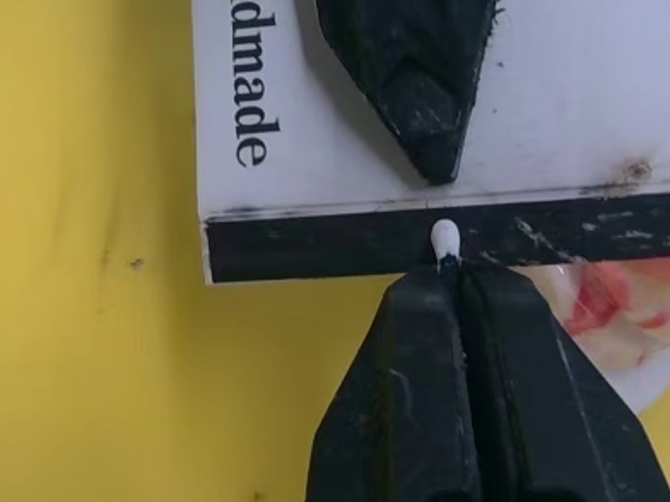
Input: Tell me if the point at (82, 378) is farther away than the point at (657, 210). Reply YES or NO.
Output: YES
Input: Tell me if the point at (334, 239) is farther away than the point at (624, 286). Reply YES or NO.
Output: NO
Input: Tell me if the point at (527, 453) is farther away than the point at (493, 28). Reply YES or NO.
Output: NO
